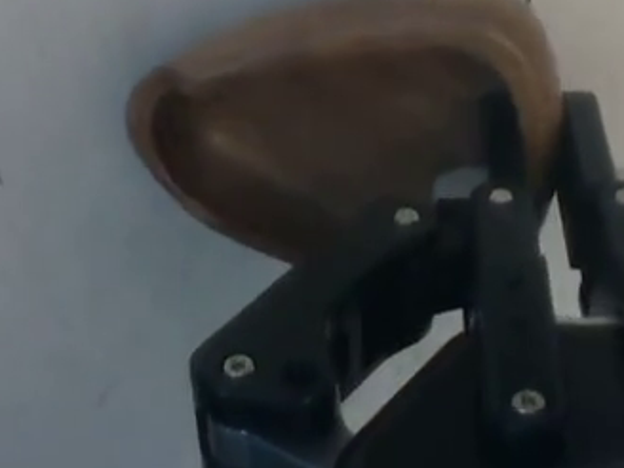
[INFO] estimated depth of the spot at (x=84, y=143) (mm): 312
[INFO] measured depth of the spot at (x=96, y=217) (mm): 327
[INFO] estimated 3D distance, the spot at (x=99, y=330) to the spot at (x=16, y=54) (mm): 93
